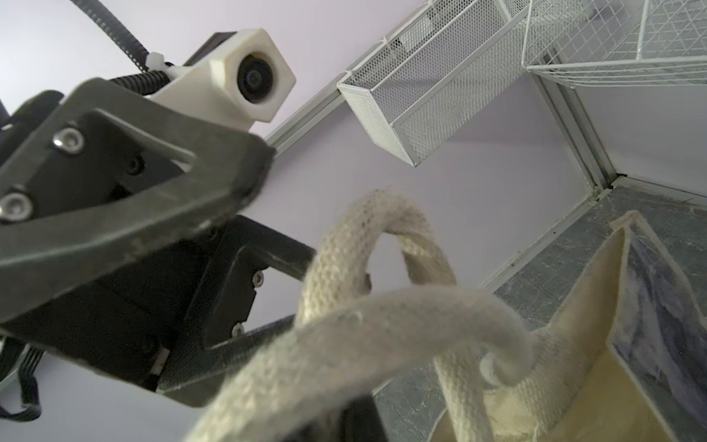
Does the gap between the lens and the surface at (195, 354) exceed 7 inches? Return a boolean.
False
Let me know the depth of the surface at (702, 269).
~19.0 inches.
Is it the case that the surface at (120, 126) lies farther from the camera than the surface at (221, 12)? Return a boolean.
False
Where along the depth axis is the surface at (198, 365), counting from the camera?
~5.3 inches.
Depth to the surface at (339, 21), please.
~20.5 inches.
